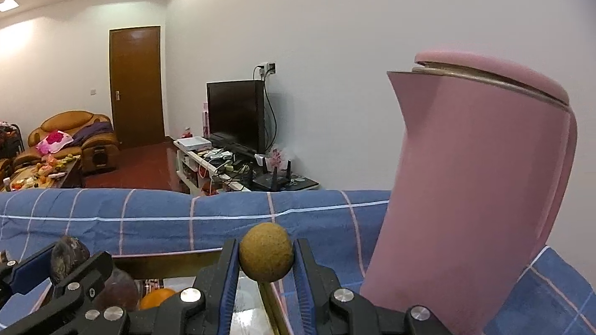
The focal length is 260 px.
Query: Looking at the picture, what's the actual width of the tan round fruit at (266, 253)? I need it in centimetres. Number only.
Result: 2.3
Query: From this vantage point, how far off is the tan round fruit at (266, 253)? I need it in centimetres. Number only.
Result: 10.7
